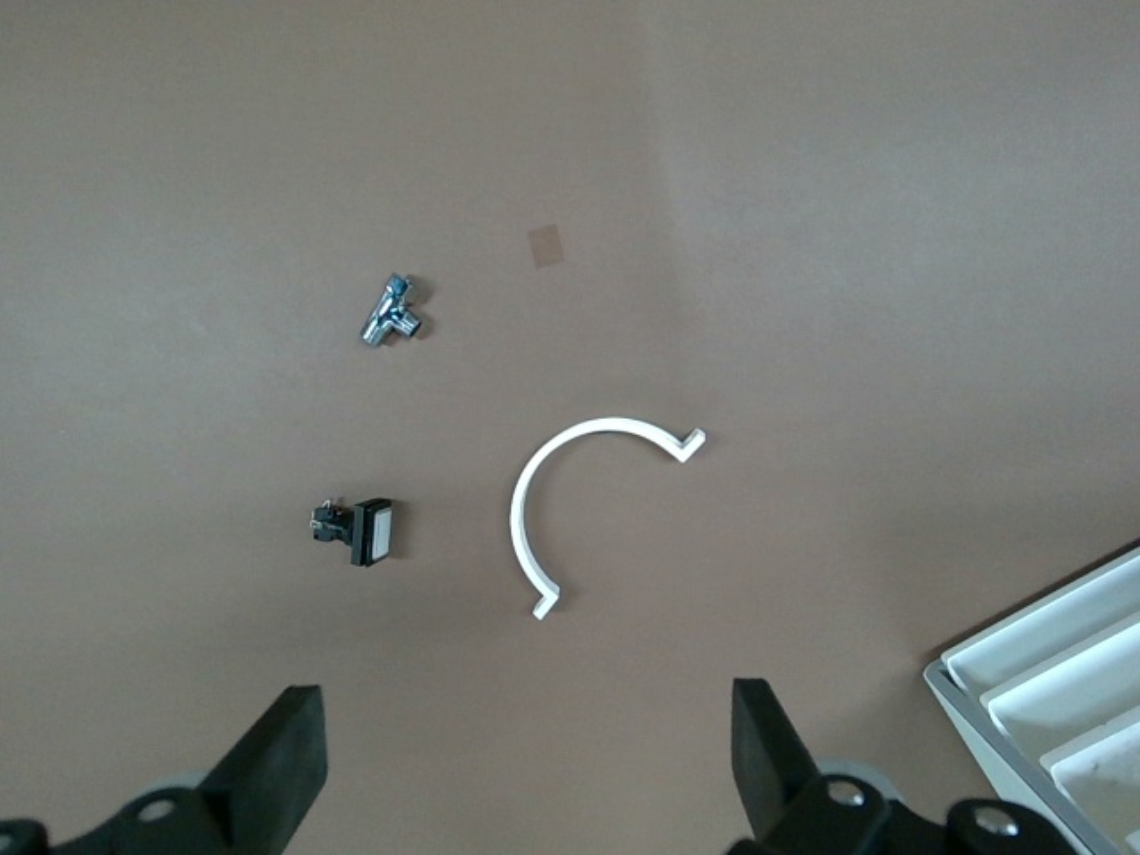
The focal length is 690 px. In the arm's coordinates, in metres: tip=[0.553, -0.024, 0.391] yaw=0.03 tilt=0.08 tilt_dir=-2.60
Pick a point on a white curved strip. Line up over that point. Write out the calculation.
White curved strip: pixel (599, 426)
Spot straight below the gripper: (597, 449)
Gap right in the image ≈ 0.003 m
Gap up in the image ≈ 0.020 m
Image right, in the arm's axes = (cos(yaw), sin(yaw)) = (cos(0.03), sin(0.03)) = (1.000, 0.030)
Image up, in the arm's axes = (-sin(yaw), cos(yaw)) = (-0.030, 1.000)
Move = gap right × image right + gap up × image up = 0.003 × (1.000, 0.030) + 0.020 × (-0.030, 1.000) = (0.002, 0.020) m
Goal = tip + move = (0.553, -0.024) + (0.002, 0.020) = (0.555, -0.004) m
Distance to move = √(0.002² + 0.020²) = 0.02010 m
Lined up to begin with (within 0.02 m)? 0.02010 ≥ 0.02, so no
